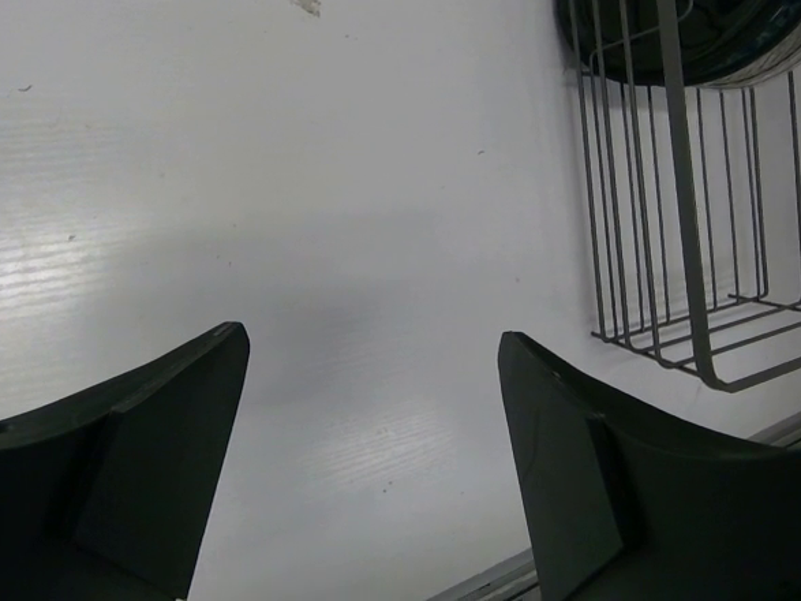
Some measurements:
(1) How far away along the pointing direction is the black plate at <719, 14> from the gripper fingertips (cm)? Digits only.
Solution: 25.0
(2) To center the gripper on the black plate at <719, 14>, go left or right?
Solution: right
